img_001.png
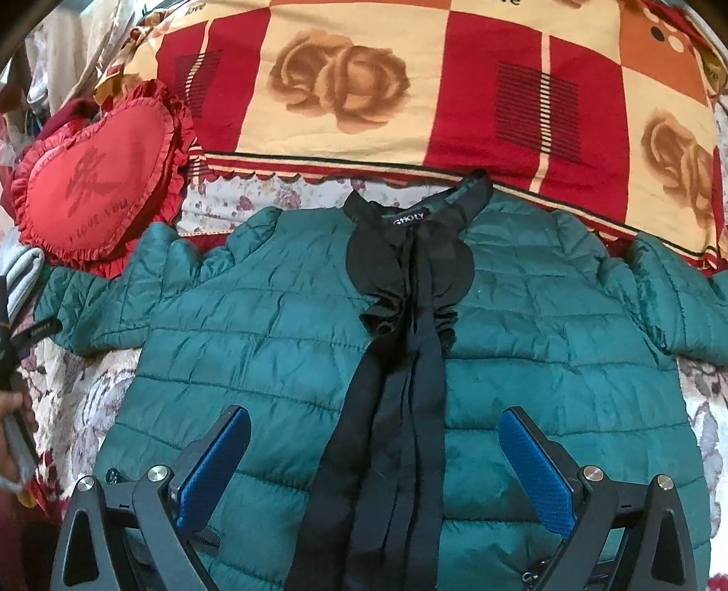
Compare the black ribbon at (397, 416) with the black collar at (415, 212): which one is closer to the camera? the black ribbon
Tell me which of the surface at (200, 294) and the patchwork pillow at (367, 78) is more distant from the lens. the patchwork pillow at (367, 78)
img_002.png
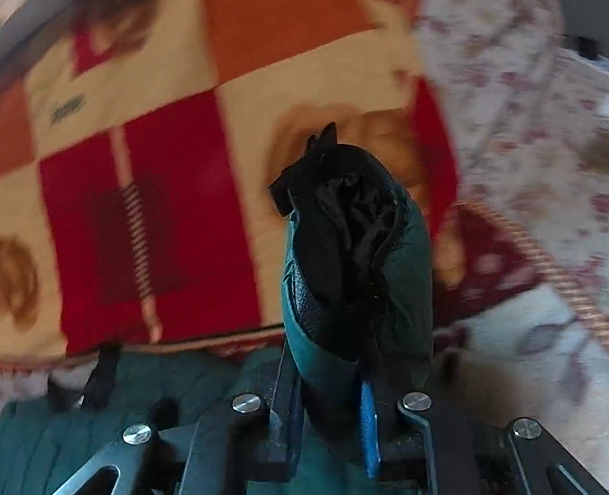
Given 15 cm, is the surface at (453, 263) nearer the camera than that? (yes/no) no
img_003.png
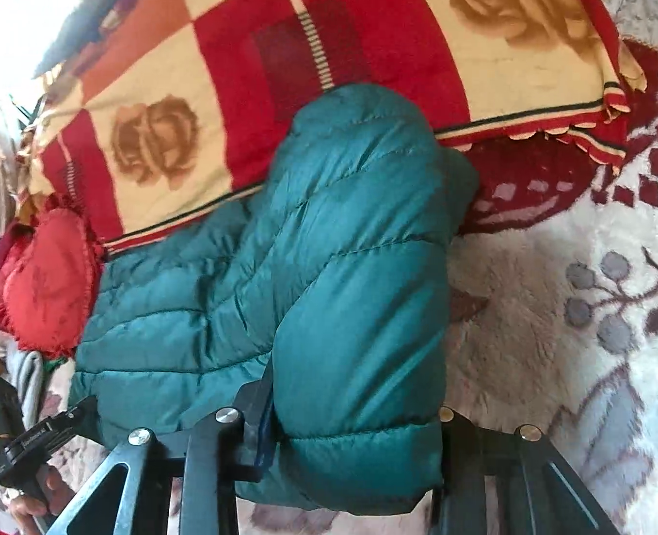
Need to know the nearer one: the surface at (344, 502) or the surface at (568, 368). the surface at (344, 502)
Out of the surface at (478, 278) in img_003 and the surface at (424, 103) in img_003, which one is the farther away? the surface at (424, 103) in img_003
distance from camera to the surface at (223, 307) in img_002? 37.7 cm
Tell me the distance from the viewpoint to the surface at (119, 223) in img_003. 43.6 cm
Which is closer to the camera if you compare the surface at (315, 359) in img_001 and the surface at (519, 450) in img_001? the surface at (519, 450) in img_001
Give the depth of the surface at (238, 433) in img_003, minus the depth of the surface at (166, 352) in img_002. -31.3 cm
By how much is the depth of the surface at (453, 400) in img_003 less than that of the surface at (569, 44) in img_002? 27.7 cm
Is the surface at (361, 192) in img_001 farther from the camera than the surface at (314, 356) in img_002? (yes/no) yes
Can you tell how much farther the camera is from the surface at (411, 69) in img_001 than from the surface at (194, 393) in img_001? 13.2 cm
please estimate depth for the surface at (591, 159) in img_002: 26.7 cm
